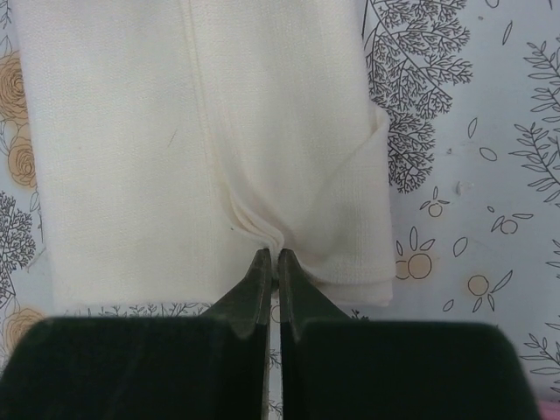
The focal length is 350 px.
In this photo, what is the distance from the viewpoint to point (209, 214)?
165 millimetres

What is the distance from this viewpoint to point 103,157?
0.567 ft

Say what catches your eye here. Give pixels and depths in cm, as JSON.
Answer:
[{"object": "napkin", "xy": [115, 131], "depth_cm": 17.0}]

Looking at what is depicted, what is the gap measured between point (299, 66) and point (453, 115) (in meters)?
0.066

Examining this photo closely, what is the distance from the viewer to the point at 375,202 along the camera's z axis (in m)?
0.140

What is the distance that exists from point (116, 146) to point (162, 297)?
0.262 feet

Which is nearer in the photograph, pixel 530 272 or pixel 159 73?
pixel 530 272

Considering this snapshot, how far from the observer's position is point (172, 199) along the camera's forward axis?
0.169 meters

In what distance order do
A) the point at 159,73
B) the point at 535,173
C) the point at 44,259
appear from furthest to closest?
1. the point at 44,259
2. the point at 159,73
3. the point at 535,173

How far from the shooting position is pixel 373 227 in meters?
0.142

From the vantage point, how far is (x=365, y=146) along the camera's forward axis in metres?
0.139

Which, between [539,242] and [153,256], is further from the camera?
[153,256]

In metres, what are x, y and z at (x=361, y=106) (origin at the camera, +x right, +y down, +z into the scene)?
(0.033, -0.044, 0.140)

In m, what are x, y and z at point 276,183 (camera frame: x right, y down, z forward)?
(-0.002, -0.014, 0.154)

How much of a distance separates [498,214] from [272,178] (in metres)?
0.094

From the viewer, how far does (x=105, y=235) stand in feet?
0.582

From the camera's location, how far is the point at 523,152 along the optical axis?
13.3 centimetres
